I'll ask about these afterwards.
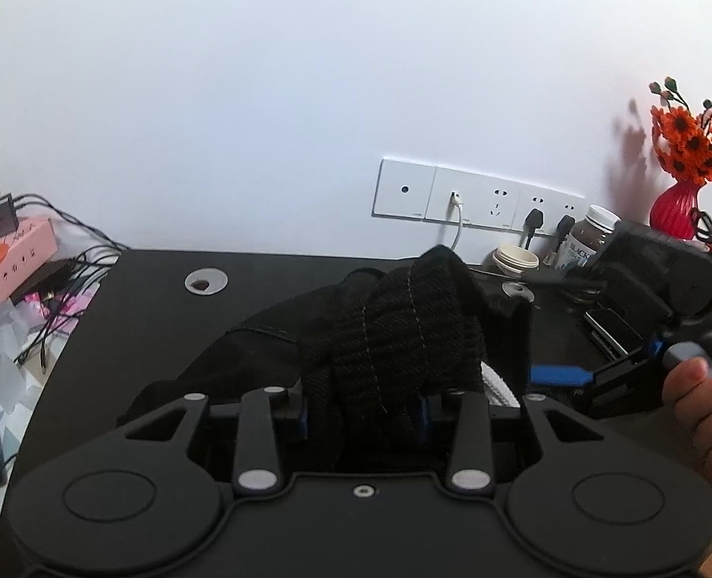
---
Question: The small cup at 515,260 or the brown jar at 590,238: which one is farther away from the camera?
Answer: small cup

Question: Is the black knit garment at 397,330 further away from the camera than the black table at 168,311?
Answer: no

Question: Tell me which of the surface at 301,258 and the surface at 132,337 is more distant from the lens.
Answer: surface at 301,258

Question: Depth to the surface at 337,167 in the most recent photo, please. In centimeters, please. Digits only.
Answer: 54.5

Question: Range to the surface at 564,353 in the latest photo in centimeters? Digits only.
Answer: 44.7

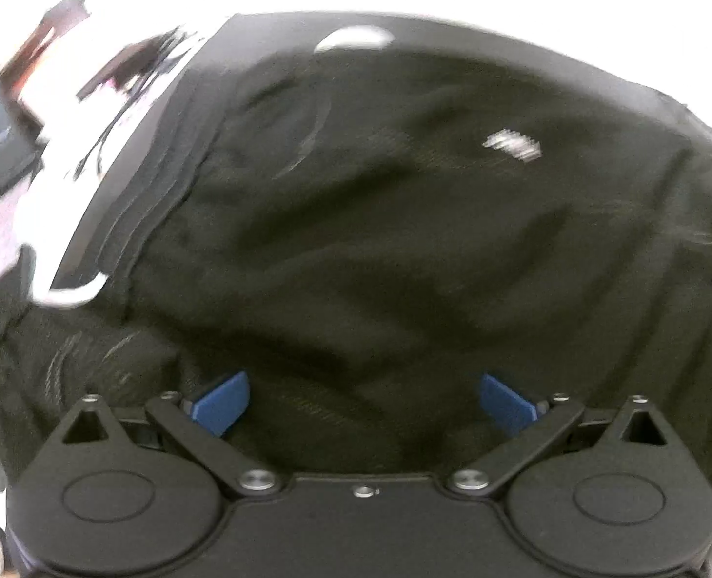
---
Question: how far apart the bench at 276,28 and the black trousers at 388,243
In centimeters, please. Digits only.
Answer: 26.4

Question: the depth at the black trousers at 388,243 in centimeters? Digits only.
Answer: 16.1

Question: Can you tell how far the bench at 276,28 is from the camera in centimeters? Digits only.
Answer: 27.1

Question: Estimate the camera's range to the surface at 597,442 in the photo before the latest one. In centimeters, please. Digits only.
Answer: 6.3

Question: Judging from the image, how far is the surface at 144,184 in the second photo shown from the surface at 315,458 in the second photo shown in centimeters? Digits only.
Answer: 17.5

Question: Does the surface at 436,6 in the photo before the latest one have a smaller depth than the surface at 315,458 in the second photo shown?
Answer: no

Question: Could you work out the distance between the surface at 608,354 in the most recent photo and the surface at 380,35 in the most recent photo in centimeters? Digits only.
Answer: 29.0

